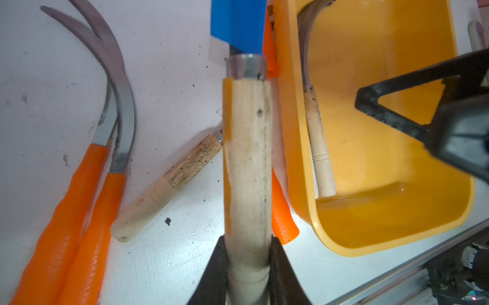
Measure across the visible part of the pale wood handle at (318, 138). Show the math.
Real span ≈ 12.6 cm
Endpoints: (310, 91), (328, 196)
Span in pixels = √((328 − 310)² + (196 − 91)²) = 107 px
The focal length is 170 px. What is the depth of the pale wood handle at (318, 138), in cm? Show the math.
Distance = focal length × real span / span in pixels = 170 × 12.6 / 107 = 20.0 cm
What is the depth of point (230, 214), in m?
0.072
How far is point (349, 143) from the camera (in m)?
0.249
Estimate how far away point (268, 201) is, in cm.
7.2
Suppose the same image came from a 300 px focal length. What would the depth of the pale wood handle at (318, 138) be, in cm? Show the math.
Distance = focal length × real span / span in pixels = 300 × 12.6 / 107 = 35.3 cm
